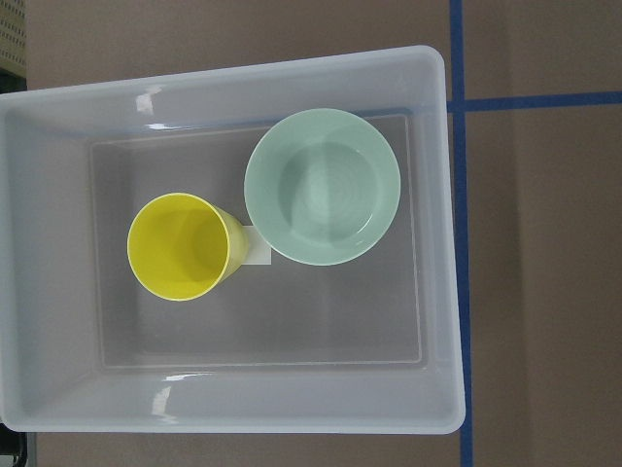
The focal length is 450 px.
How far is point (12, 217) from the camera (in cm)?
33.4
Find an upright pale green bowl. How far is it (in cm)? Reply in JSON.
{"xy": [323, 186], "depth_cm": 38.5}
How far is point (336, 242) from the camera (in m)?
0.383
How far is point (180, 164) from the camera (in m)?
0.406
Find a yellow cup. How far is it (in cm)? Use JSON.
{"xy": [180, 247], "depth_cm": 38.1}
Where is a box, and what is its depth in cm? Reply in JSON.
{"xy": [443, 243], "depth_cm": 29.5}
